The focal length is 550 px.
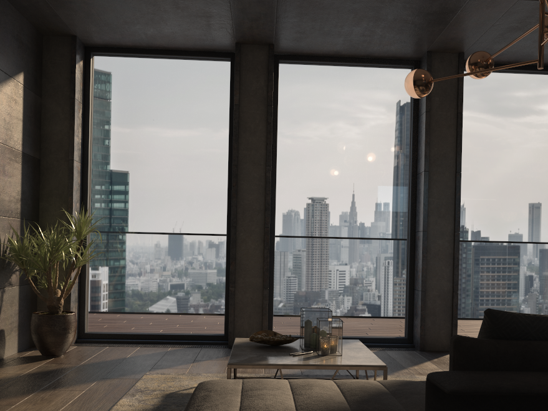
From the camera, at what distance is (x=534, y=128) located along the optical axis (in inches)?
232

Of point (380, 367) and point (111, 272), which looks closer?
point (380, 367)

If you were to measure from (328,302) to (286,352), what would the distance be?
2.28 meters

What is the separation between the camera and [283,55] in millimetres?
5850

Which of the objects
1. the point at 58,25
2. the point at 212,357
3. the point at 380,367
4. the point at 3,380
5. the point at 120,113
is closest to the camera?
the point at 380,367

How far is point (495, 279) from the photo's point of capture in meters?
5.75

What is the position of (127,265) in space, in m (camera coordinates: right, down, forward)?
(-1.51, 0.62, 5.67)

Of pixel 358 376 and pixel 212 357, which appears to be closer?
pixel 358 376

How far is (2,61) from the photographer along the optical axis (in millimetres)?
4719

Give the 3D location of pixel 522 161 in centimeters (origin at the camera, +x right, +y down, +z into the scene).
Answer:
(265, -47, 586)

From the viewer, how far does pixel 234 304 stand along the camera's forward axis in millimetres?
5371

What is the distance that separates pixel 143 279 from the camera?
5665mm

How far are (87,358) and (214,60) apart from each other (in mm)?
3203

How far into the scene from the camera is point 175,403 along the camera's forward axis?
3.28 meters

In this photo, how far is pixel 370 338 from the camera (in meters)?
5.63

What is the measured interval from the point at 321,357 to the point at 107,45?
4.04 m

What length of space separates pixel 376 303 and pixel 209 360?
194 centimetres

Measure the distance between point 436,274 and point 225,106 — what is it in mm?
2759

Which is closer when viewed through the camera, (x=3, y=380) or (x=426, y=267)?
(x=3, y=380)

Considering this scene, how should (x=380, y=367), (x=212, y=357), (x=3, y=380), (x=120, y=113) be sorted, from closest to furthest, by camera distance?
(x=380, y=367)
(x=3, y=380)
(x=212, y=357)
(x=120, y=113)

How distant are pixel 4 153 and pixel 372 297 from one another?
3.71 meters

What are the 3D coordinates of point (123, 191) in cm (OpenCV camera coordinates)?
(-155, -14, 573)

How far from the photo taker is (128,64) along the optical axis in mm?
5843
